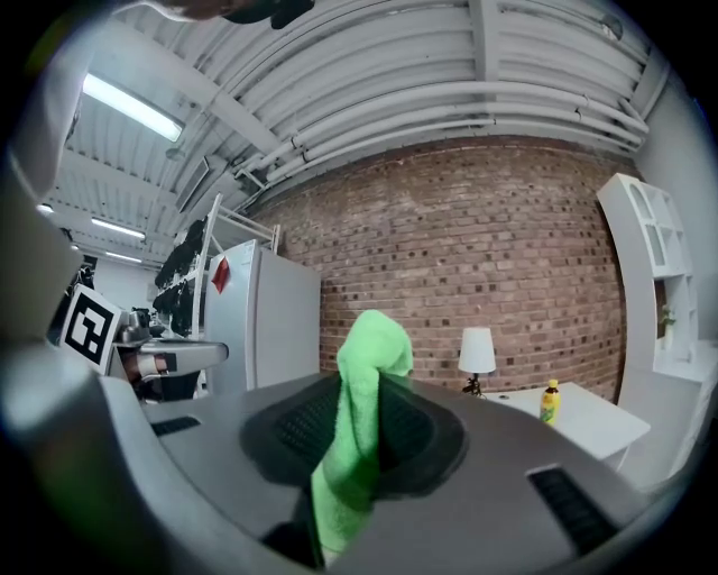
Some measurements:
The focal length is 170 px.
How far back from the lens is the cloth seen at column 377, row 341? (Unit: cm) No need to be exact. Answer: Approx. 10cm
Report the depth value at point column 265, row 140. (Unit: cm) No need to be exact. Answer: Approx. 120cm
Looking at this photo, what's the depth of point column 445, row 381? (Unit: cm) No need to be exact. Answer: Approx. 83cm
Checking: how far is point column 405, row 251 from the cloth seen at column 377, row 341? (Unit: cm) No need to be exact. Answer: Approx. 101cm
Which one's further back, point column 319, row 209 or point column 514, row 263? Answer: Point column 319, row 209
Checking: how far is point column 306, row 283 from my camera right now? (Unit: cm) No need to be exact. Answer: Approx. 102cm
Roughly how far is point column 445, row 381 from point column 514, row 263 in the actual scene? (Unit: cm) No need to be exact. Answer: Approx. 79cm
Can you tell me which is farther away, point column 273, row 220 or point column 405, row 251? Answer: Point column 273, row 220
